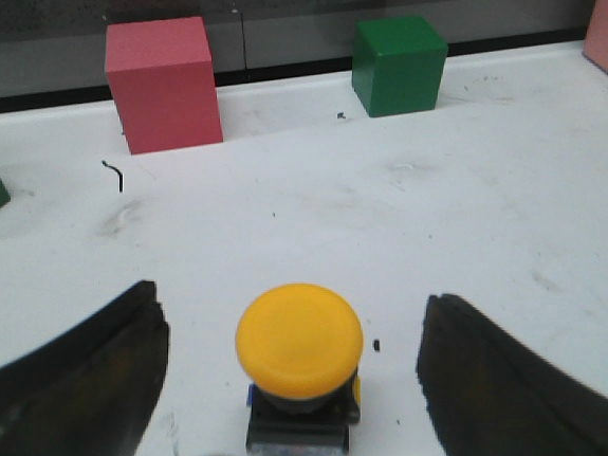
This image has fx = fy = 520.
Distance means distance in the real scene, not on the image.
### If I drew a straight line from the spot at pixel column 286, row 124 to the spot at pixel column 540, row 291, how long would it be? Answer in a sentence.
The spot at pixel column 286, row 124 and the spot at pixel column 540, row 291 are 19.1 cm apart.

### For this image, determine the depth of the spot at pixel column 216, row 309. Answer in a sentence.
The photo places the spot at pixel column 216, row 309 at a depth of 24.9 cm.

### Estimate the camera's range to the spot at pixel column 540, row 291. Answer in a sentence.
The spot at pixel column 540, row 291 appears at a camera distance of 25.8 cm.

